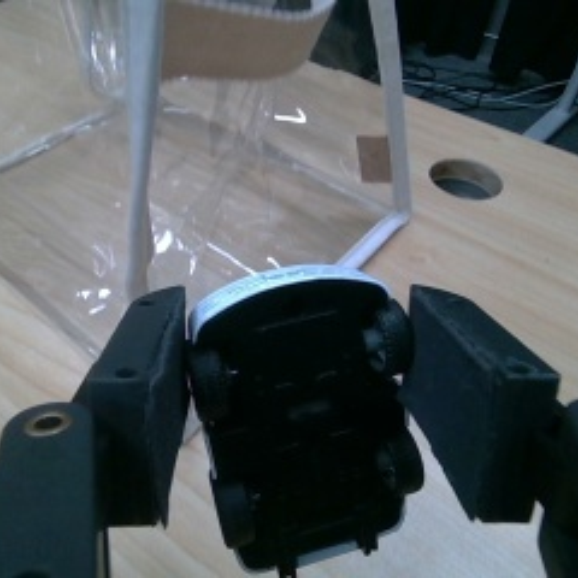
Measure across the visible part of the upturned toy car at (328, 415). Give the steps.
Physical span: about 3.7 cm
Edge pixels: (205, 436), (400, 404)
Span in the image = sqrt((400 - 205)^2 + (436 - 404)^2) = 198 px
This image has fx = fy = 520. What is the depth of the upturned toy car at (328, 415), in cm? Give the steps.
Depth = focal length * physical span / span in the image = 520 * 3.7 / 198 = 9.7 cm
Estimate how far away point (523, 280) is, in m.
0.29
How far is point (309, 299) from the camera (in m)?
0.09
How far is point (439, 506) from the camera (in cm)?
20.7
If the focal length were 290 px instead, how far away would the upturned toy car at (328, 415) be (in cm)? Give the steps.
Depth = focal length * physical span / span in the image = 290 * 3.7 / 198 = 5.4 cm
